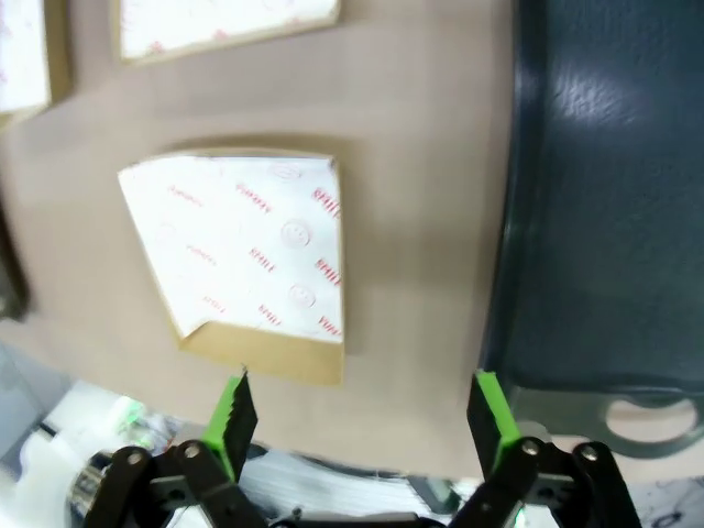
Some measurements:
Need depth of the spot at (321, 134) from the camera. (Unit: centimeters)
around 19.6 cm

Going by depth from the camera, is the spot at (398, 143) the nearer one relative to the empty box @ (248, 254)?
yes

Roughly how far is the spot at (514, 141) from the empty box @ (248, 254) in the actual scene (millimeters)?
around 169 mm

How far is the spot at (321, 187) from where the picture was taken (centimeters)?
around 20.7 cm

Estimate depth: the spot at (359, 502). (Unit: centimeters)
around 63.4 cm

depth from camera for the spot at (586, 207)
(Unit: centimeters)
around 17.3 cm

